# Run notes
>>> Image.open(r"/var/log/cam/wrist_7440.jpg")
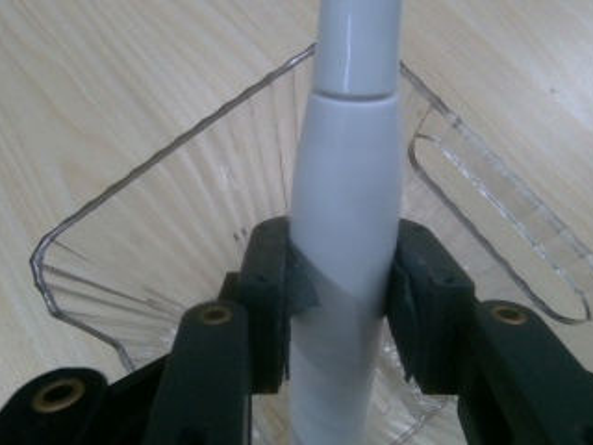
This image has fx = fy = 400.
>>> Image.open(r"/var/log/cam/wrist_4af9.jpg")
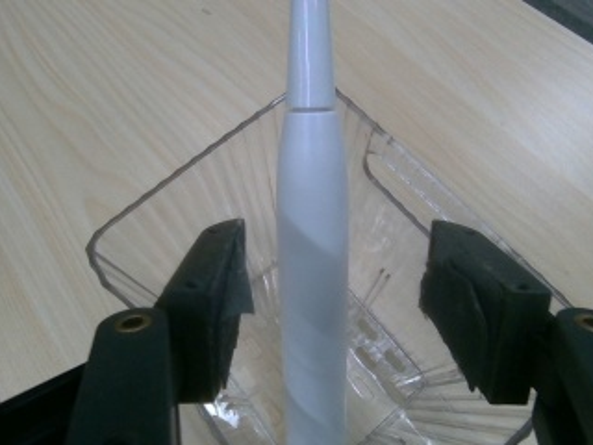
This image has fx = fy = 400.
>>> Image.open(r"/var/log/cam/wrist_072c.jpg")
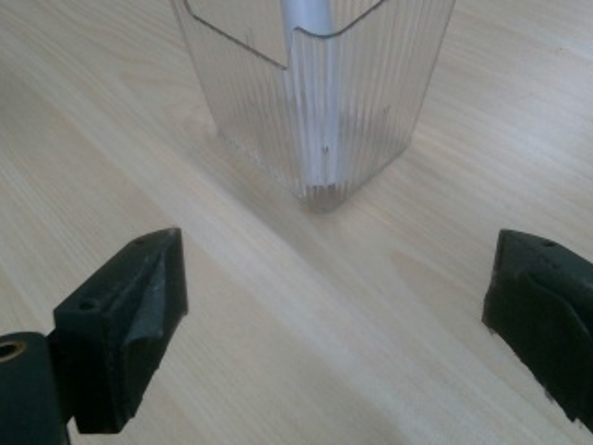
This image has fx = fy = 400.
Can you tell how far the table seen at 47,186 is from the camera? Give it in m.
0.244 m

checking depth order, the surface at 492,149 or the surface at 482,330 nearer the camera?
the surface at 482,330

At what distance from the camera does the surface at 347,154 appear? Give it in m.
0.187 m

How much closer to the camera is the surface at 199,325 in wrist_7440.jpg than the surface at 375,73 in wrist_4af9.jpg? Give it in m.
0.218 m

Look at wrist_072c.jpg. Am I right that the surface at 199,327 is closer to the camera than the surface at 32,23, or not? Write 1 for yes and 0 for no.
1

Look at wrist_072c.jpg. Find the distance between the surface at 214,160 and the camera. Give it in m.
0.247 m

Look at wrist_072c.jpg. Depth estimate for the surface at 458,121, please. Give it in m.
0.255 m

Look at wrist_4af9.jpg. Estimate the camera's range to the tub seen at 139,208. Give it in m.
0.119 m

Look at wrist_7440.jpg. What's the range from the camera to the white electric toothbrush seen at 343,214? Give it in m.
0.080 m

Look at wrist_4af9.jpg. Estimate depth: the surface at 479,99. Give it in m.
0.274 m

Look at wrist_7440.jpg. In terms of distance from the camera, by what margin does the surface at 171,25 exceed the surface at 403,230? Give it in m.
0.145 m

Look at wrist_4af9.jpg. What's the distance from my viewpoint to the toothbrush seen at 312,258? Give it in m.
0.118 m

